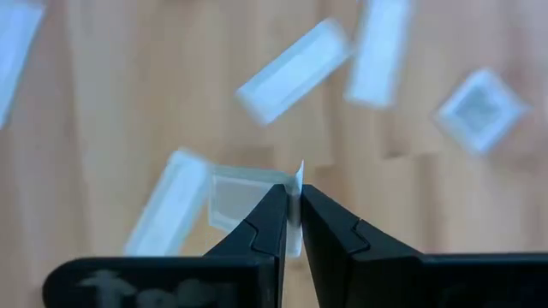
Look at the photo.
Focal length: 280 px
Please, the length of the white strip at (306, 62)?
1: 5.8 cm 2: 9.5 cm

2

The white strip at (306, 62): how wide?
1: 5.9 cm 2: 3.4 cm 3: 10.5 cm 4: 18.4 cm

2

